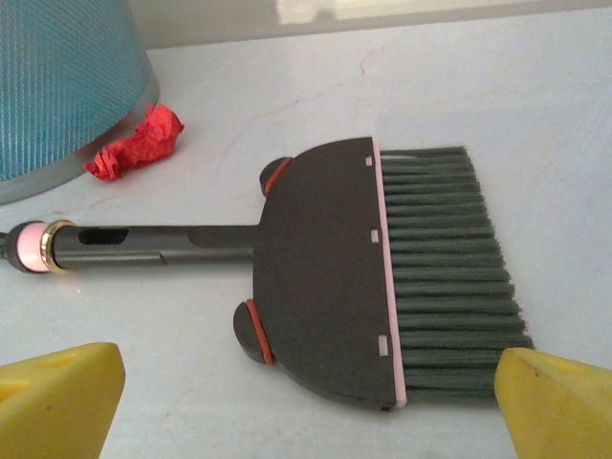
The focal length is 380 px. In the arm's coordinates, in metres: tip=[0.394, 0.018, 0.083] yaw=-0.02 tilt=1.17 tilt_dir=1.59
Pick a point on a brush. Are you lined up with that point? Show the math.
Brush: pixel (383, 305)
Spot straight below the gripper: (327, 429)
Error right in the image ≈ 0.026 m
Error up in the image ≈ 0.042 m
Image right, in the arm's axes = (cos(yaw), sin(yaw)) = (cos(-0.02), sin(-0.02)) = (1.000, -0.020)
Image up, in the arm's axes = (-sin(yaw), cos(yaw)) = (0.020, 1.000)
Move = error right * image right + error up * image up = 0.026 * (1.000, -0.020) + 0.042 * (0.020, 1.000) = (0.027, 0.041) m
Goal = tip + move = (0.394, 0.018) + (0.027, 0.041) = (0.421, 0.059) m
Distance to move = sqrt(0.027^2 + 0.041^2) = 0.049 m
Lined up (within 0.02 m)? 0.049 >= 0.02, so no
